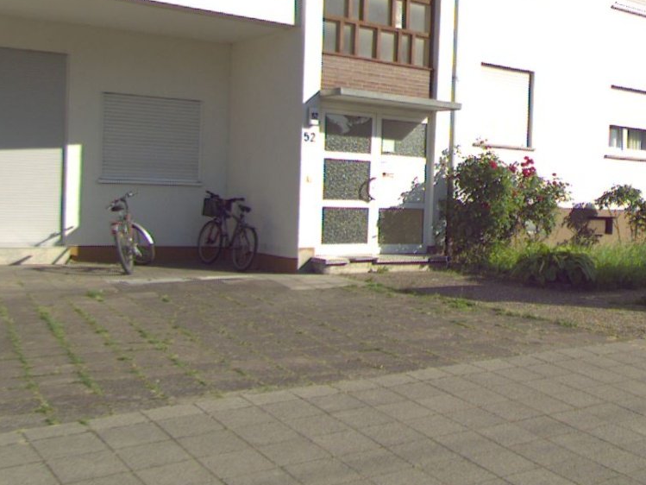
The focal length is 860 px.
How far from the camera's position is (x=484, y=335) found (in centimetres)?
733

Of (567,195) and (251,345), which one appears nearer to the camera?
(251,345)

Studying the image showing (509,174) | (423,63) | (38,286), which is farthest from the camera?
(509,174)

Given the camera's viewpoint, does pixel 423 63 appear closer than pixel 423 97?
No

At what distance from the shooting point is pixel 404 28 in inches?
513

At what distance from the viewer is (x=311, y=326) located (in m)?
7.86

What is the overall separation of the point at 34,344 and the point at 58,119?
7.08 meters

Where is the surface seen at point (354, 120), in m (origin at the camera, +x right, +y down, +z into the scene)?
(0.48, -1.72, 12.68)

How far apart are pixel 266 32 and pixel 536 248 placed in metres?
5.16

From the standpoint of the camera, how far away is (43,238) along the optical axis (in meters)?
13.4

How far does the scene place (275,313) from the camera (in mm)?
8519

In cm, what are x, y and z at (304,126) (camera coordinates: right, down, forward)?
(-22, -155, 1220)

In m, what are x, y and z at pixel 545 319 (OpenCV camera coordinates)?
(2.18, 0.74, 8.19)

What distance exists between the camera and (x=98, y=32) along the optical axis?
13.4 metres

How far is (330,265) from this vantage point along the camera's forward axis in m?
12.1

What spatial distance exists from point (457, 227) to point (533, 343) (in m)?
6.55

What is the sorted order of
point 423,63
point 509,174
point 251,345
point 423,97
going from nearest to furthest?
point 251,345 < point 423,97 < point 423,63 < point 509,174

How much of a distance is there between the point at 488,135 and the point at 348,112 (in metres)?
2.26

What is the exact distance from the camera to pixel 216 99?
14.1 metres

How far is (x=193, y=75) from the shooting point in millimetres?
13970

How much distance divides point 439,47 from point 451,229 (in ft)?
9.05

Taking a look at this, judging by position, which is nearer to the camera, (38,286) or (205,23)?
(38,286)

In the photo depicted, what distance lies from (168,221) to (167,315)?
5724 millimetres
